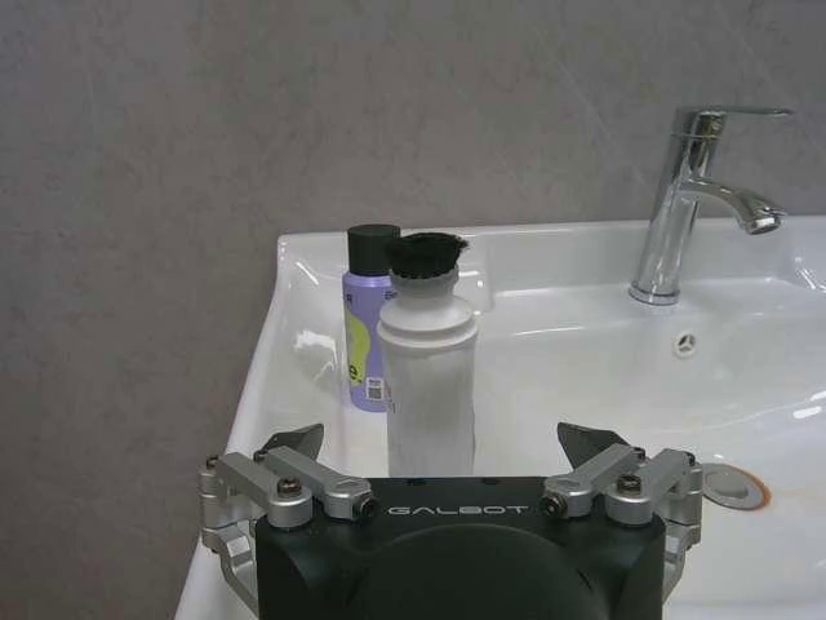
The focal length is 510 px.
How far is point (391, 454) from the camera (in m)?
0.222
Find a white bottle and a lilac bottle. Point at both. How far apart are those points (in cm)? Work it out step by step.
White bottle: pixel (429, 355), depth ≈ 19.1 cm
Lilac bottle: pixel (367, 320), depth ≈ 32.0 cm
Gap in the image plane ≈ 3.7 cm
Depth gap = 32.0 − 19.1 = 12.9 cm
Distance = √(gap in the image plane² + depth gap²) = √(3.7² + 12.9²) = 13.4 cm
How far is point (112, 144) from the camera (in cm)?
46.8
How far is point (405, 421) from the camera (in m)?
0.206
